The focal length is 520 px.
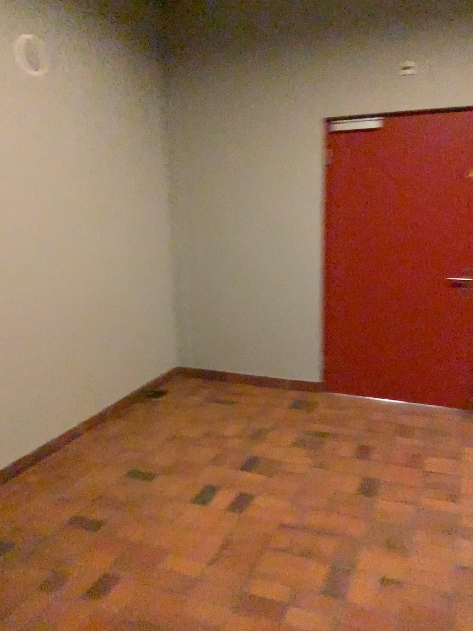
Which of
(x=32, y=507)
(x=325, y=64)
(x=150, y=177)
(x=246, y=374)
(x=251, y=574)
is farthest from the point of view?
(x=246, y=374)

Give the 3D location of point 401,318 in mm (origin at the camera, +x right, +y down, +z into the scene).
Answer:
(1289, 73, 4074)

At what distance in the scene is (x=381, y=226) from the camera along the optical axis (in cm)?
398

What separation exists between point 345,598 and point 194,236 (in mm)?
3143

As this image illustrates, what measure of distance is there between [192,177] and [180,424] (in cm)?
204

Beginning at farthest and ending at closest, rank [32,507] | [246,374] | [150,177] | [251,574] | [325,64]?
[246,374], [150,177], [325,64], [32,507], [251,574]

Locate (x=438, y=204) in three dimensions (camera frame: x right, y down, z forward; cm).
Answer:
(147, -75, 381)

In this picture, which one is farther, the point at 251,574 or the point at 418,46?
the point at 418,46

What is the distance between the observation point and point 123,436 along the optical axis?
11.8 feet

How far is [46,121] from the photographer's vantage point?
322cm

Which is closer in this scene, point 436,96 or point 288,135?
point 436,96

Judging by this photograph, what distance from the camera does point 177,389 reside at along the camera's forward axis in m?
4.44

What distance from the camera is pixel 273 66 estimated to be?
13.2 ft

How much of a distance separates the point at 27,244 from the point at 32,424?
111 centimetres

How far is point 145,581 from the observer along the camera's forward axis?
223 centimetres

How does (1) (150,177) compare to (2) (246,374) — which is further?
(2) (246,374)

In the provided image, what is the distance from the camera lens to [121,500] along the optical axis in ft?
9.30

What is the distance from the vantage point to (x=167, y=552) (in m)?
2.42

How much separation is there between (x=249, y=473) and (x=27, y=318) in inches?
63.7

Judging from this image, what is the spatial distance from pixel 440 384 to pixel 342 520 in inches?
72.6

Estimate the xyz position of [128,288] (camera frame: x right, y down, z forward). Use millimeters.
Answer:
(-837, -157, 4090)

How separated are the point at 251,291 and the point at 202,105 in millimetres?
1571

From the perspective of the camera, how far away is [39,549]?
8.07ft
